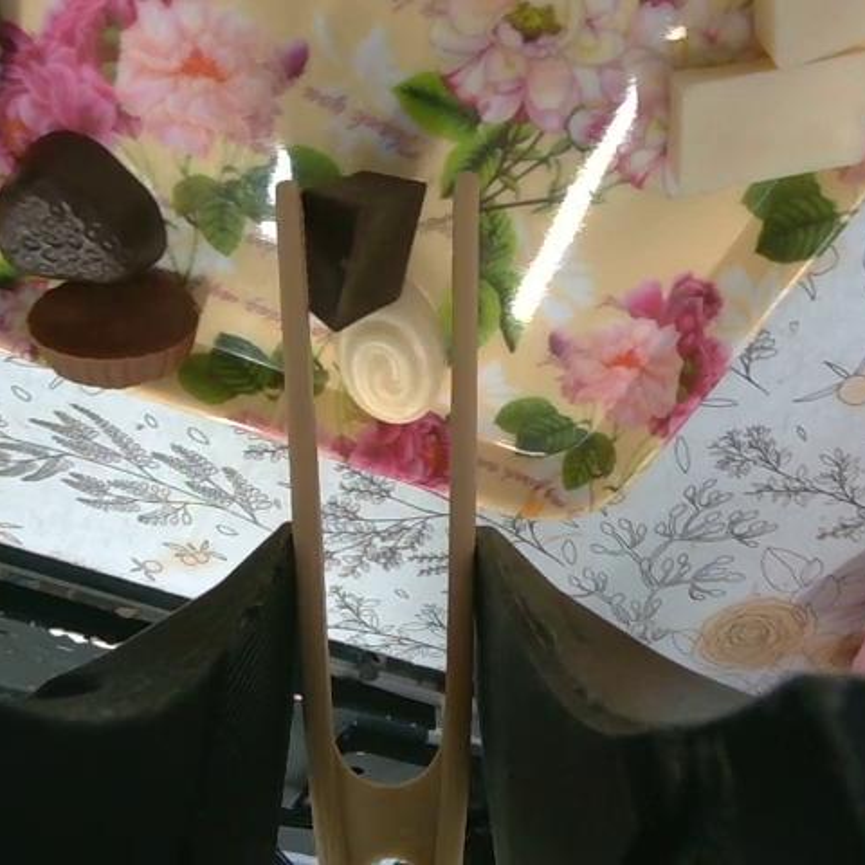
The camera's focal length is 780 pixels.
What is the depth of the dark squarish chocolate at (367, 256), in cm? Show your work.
Actual size ~ 2.8 cm
Edges: (361, 171), (371, 312)
Apparent size = sqrt((371 - 361)**2 + (312 - 171)**2) = 141 px
Depth = focal length * actual size / apparent size = 780 * 2.8 / 141 = 15.5 cm
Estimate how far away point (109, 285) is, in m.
0.172
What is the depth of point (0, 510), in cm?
23.5
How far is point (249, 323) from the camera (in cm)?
19.0
